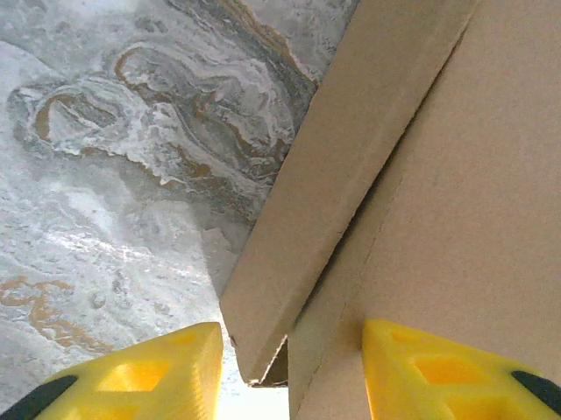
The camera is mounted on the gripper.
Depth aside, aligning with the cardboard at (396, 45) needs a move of 2.6 centimetres to the right and 7.2 centimetres up.
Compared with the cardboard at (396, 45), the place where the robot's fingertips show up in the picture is lower.
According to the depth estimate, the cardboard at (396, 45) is 8.5 centimetres from the camera.
